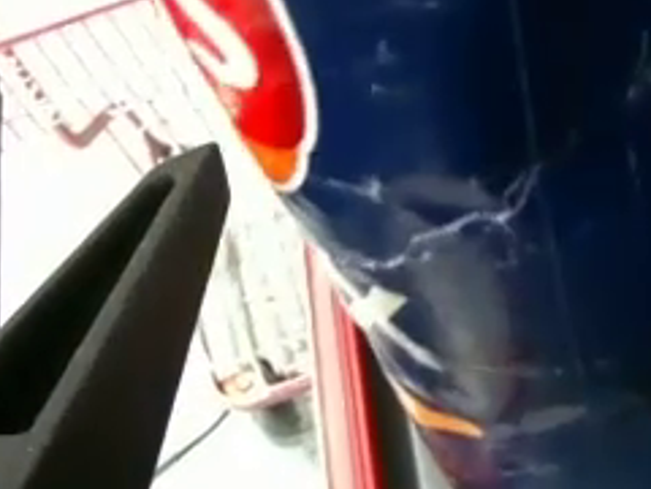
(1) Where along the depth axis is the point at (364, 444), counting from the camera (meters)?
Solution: About 0.243 meters.
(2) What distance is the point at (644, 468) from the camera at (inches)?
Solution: About 4.6 inches.
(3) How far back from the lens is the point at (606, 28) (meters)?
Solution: About 0.060 meters.
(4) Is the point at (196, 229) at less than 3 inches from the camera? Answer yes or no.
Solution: No.
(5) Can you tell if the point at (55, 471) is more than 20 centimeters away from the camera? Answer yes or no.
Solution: No.
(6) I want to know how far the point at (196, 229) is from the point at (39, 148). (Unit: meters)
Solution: About 1.142 meters.
